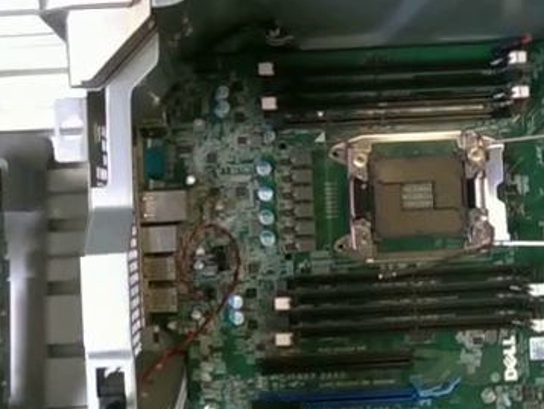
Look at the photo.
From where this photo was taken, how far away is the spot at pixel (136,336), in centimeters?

approximately 21.7 cm

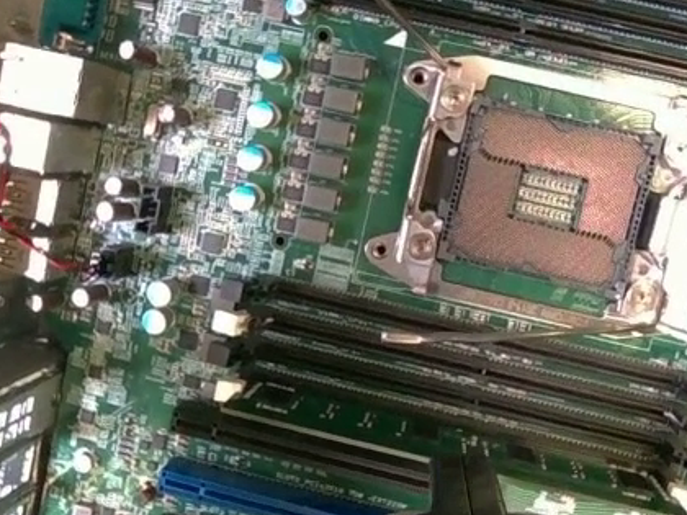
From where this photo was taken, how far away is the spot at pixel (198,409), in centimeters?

approximately 21.8 cm

